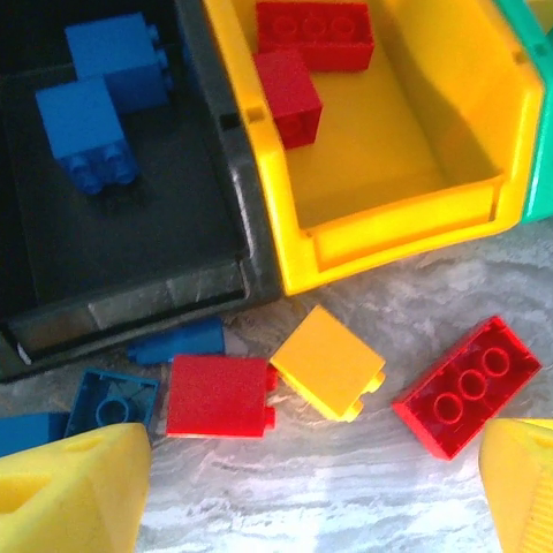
- Claim one: the longer red brick at <468, 383> sits left of the yellow brick at <327, 361>. Claim two: the longer red brick at <468, 383> sits right of the yellow brick at <327, 361>. Which claim is true, the first claim or the second claim?
- The second claim.
- In the camera's view, which way would the yellow brick at <327, 361> need to slide to line up with the longer red brick at <468, 383>: right or left?
- Right.
